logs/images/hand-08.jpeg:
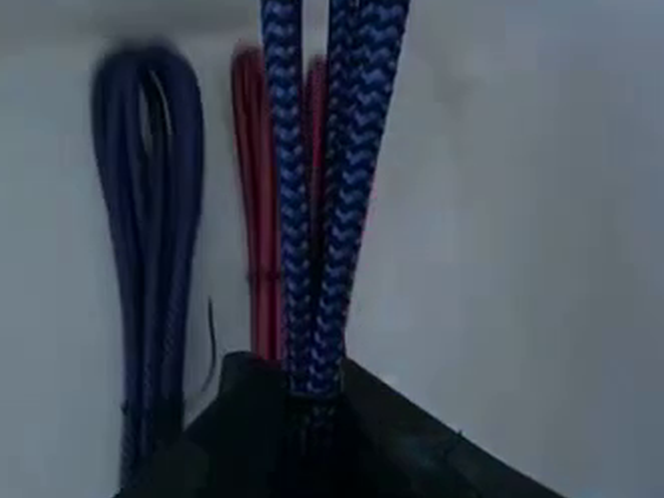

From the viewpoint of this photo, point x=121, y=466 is 13 cm away.
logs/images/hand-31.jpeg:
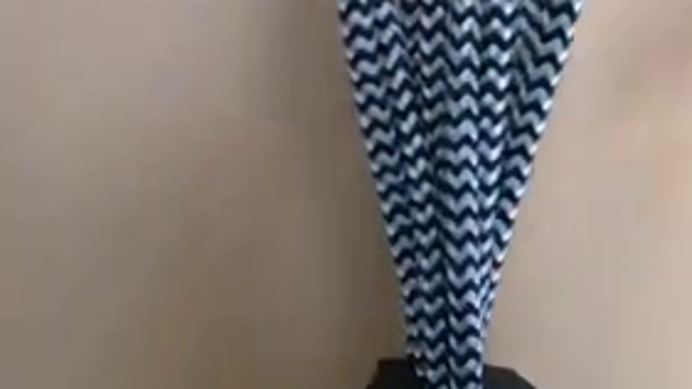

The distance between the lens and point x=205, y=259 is 11 cm.
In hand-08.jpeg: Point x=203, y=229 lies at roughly 14 cm from the camera.
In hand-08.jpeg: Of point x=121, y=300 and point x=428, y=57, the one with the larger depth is point x=428, y=57.
